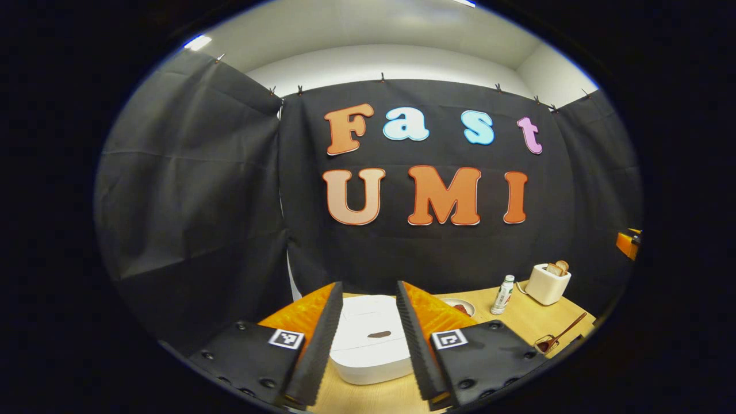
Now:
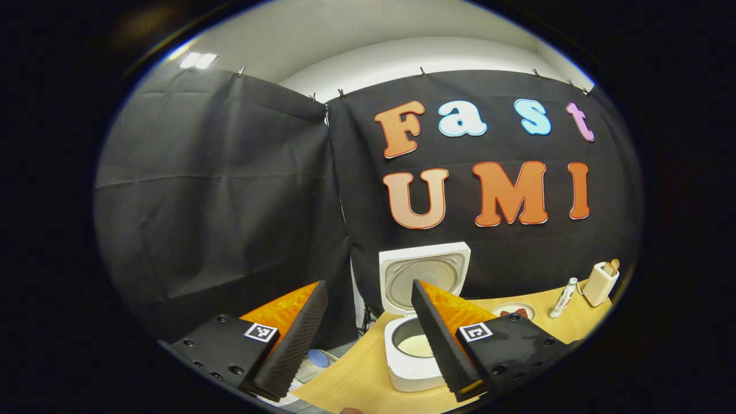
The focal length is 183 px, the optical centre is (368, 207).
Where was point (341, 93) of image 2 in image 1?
[300, 89]
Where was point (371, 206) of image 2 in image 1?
[307, 201]
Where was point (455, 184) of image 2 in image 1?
[391, 184]
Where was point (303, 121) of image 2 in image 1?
[257, 112]
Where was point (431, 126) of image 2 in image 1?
[376, 129]
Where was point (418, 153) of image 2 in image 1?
[359, 152]
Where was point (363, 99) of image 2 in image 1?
[318, 97]
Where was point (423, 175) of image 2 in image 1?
[361, 173]
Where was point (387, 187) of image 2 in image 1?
[326, 182]
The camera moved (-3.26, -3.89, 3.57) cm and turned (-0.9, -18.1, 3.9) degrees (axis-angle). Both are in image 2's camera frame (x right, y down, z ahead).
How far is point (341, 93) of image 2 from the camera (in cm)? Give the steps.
Match in image 1: (300, 89)
Lens distortion: too large to triangulate
Estimated depth ≈ 101.9 cm
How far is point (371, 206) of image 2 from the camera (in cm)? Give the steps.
Match in image 1: (307, 201)
Lens distortion: small
Corrected for the turn = (307, 201) rotated by (0.9, 18.1, -3.9) degrees = (367, 201)
Shift in y = 201 - 206 = -5 px, too small to triangulate
Estimated depth ≈ 101.0 cm
